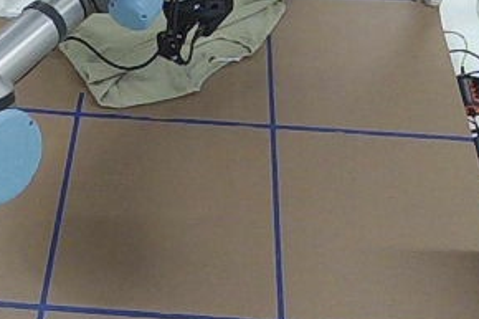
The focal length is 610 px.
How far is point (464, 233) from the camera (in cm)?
109.6
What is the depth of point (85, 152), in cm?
119.6
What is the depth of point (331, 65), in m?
1.331
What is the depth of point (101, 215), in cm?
111.8
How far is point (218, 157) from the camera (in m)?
1.192
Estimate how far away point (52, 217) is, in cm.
111.8
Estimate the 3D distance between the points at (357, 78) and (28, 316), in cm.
82.4
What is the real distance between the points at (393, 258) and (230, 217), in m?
0.294
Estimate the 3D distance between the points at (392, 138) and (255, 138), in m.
0.276
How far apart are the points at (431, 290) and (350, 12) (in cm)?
67.6
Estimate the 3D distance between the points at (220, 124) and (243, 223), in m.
0.223
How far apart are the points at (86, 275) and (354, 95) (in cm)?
67.0
